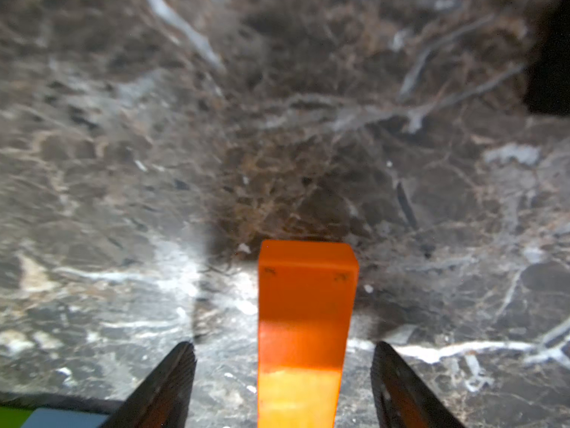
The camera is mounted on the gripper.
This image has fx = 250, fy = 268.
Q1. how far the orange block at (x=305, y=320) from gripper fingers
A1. I estimate 1.0 inches.

